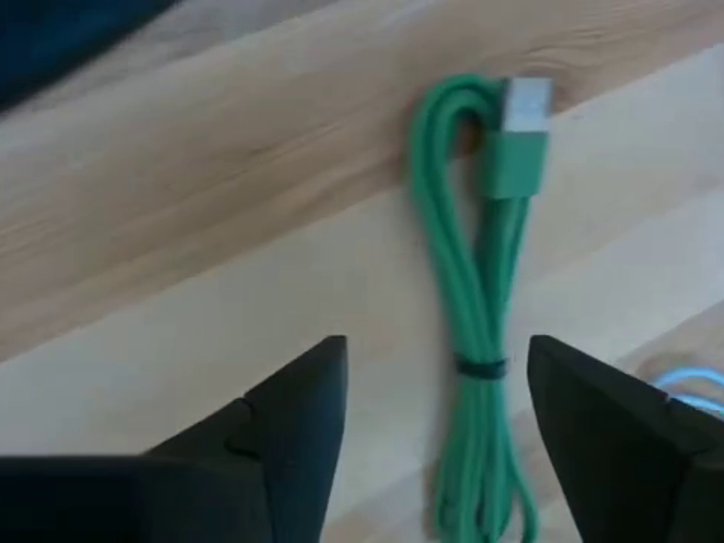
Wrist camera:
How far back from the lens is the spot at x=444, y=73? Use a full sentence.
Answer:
From the lens, the spot at x=444, y=73 is about 0.119 metres away.
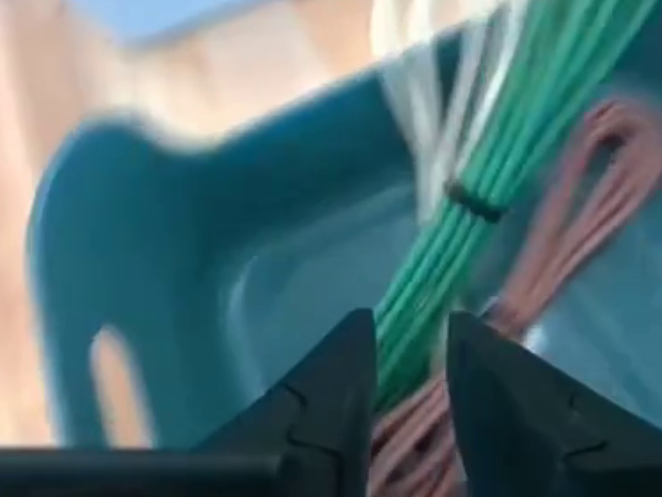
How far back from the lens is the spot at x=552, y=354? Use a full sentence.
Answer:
From the lens, the spot at x=552, y=354 is about 0.175 metres away.
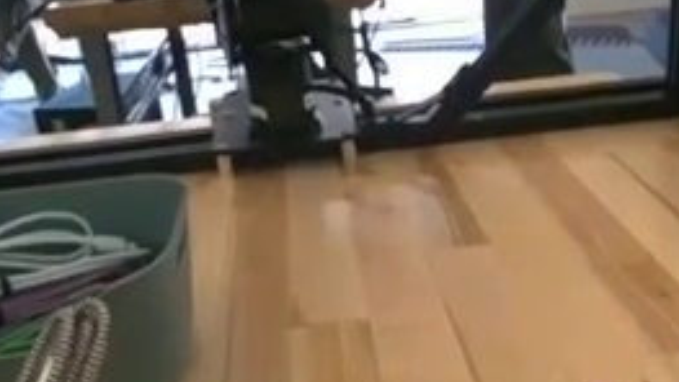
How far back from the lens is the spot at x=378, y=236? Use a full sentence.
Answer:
From the lens, the spot at x=378, y=236 is about 0.577 metres away.
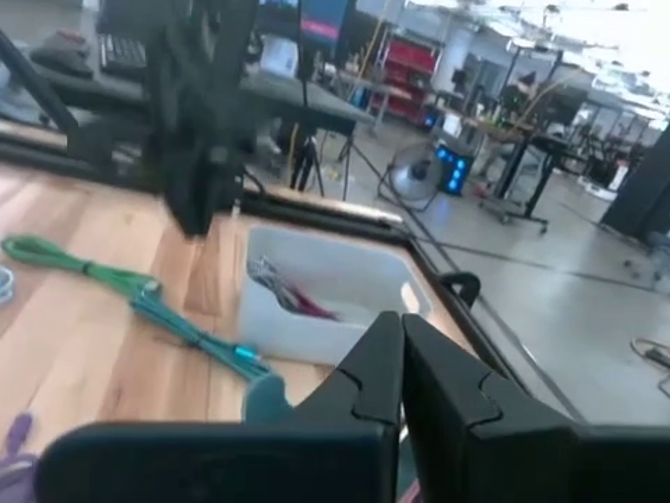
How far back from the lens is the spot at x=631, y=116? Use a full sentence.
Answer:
From the lens, the spot at x=631, y=116 is about 4.626 metres away.
